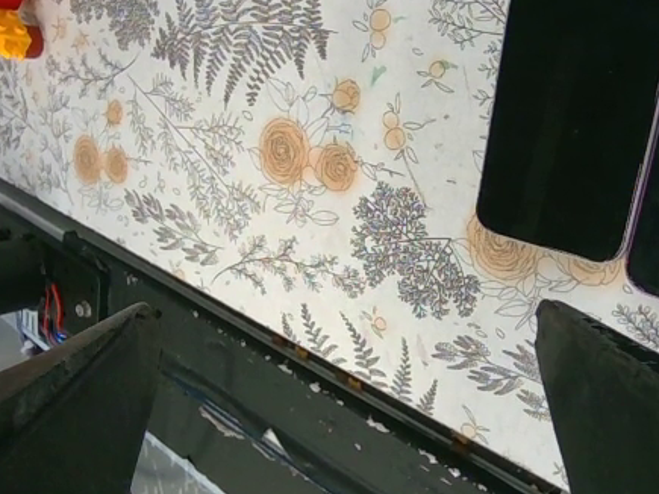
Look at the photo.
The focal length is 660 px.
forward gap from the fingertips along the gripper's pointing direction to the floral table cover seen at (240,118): 23.4 cm.
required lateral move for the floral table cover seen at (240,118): Left.
